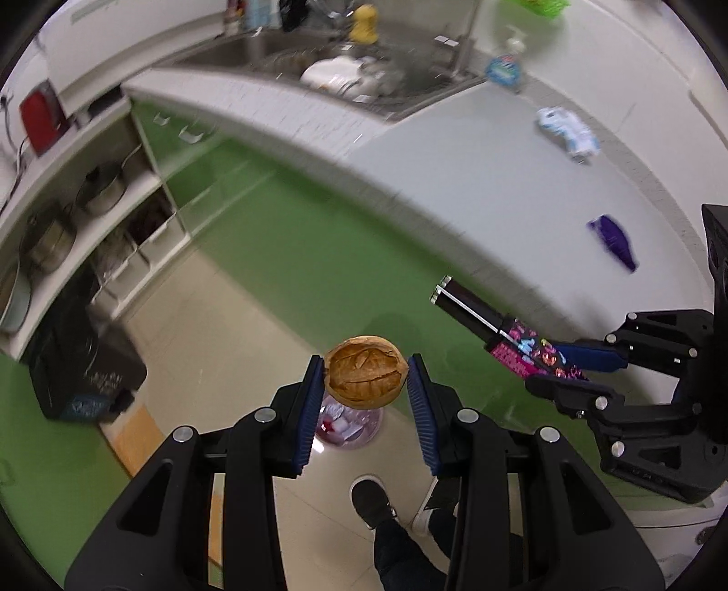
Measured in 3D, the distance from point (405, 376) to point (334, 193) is 0.196 m.
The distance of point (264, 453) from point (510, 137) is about 0.408 m.
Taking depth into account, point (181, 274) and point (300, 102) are 1.085 m apart.
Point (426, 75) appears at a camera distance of 0.378 m.
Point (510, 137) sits 0.293 m from the camera.
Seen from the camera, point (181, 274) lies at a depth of 1.058 m.
